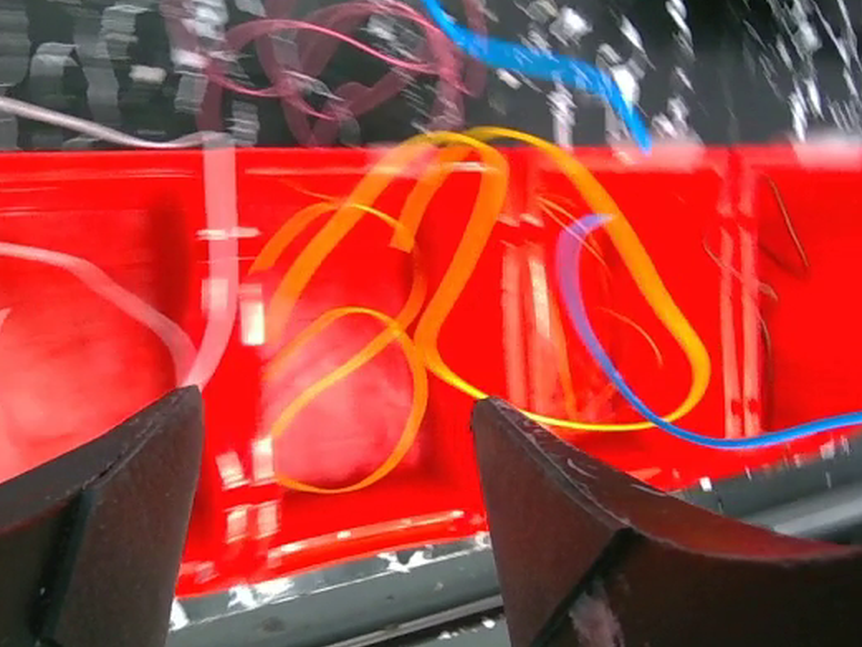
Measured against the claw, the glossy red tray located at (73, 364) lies left.
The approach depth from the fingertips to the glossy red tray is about 86 mm.
